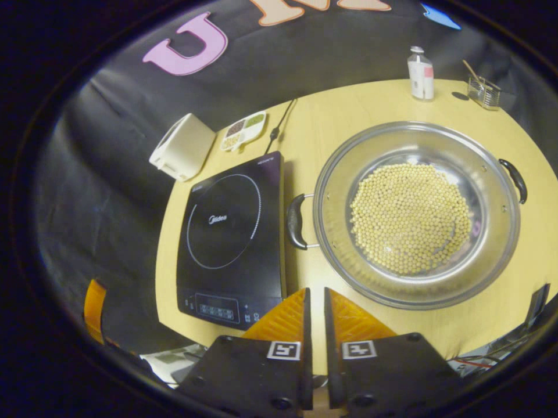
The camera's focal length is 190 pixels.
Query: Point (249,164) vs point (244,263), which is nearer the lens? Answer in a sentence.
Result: Between point (249,164) and point (244,263), the one more in the foreground is point (244,263).
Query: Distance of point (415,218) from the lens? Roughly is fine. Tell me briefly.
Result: Looking through the camera, point (415,218) is about 21 cm away.
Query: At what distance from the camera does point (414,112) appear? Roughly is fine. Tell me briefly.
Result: The camera's distance to point (414,112) comes out to 29 cm.
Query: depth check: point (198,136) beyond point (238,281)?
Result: yes
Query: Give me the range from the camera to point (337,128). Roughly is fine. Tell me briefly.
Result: Judging by eye, point (337,128) is 37 cm from the camera.
